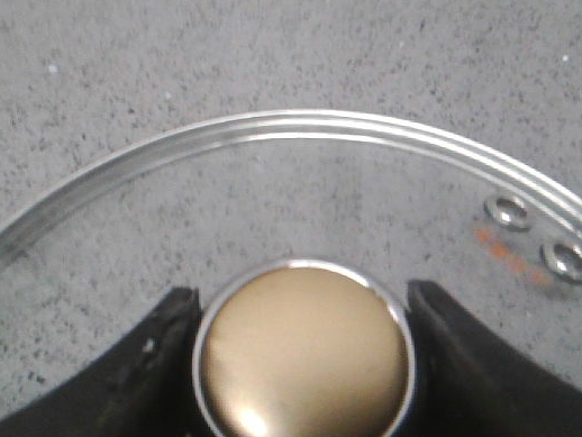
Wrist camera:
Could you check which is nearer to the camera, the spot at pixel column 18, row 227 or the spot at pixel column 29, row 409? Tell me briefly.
The spot at pixel column 29, row 409 is nearer.

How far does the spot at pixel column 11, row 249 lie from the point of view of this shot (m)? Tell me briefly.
It's about 0.198 m away.

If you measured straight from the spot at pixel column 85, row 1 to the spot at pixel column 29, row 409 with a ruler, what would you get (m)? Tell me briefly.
They're about 0.265 m apart.

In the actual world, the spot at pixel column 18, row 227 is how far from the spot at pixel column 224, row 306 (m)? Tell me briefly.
Straight line: 0.126 m.

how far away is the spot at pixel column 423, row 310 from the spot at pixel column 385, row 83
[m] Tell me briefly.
Around 0.160 m, point to point.

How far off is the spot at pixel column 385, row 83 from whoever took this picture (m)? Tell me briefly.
The depth is 0.242 m.

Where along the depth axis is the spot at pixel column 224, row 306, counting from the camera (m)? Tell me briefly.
The camera is 0.111 m from the spot at pixel column 224, row 306.

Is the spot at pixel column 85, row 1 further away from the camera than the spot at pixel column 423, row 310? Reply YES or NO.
YES

